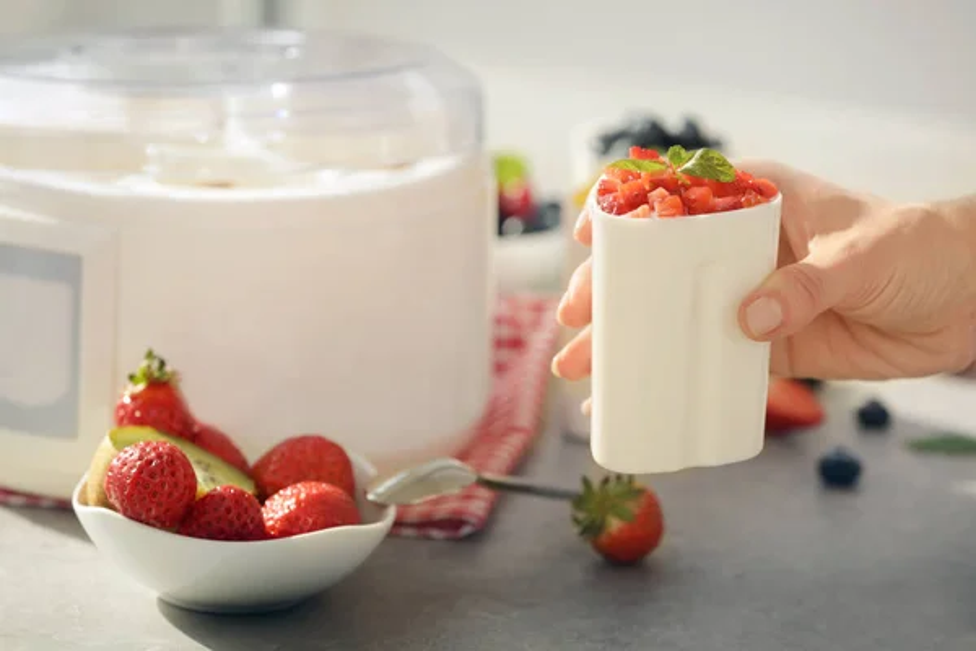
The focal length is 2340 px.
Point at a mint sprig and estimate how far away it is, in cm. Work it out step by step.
Position in the image: (684, 165)
Edges: (610, 163), (734, 166)
Apparent size = sqrt((734 - 610)**2 + (166 - 163)**2) = 124 px
Actual size ~ 4.8 cm
Distance from the camera = focal length * actual size / apparent size = 2340 * 4.8 / 124 = 90.6 cm
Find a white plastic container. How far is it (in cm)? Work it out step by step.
Position in the image: (677, 340)
Edges: (664, 471), (690, 217)
Apparent size = sqrt((690 - 664)**2 + (471 - 217)**2) = 255 px
Actual size ~ 10.1 cm
Distance from the camera = focal length * actual size / apparent size = 2340 * 10.1 / 255 = 92.7 cm
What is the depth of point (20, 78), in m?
1.130
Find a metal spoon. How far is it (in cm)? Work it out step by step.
Position in the image: (449, 484)
Edges: (370, 484), (573, 490)
Apparent size = sqrt((573 - 370)**2 + (490 - 484)**2) = 203 px
Actual size ~ 9.3 cm
Distance from the camera = focal length * actual size / apparent size = 2340 * 9.3 / 203 = 107.2 cm
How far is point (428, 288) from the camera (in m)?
1.139
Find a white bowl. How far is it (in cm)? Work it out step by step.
Position in the image: (235, 560)
Edges: (108, 557), (381, 541)
Apparent size = sqrt((381 - 108)**2 + (557 - 541)**2) = 273 px
Actual size ~ 11.5 cm
Distance from the camera = focal length * actual size / apparent size = 2340 * 11.5 / 273 = 98.6 cm
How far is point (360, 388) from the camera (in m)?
1.124
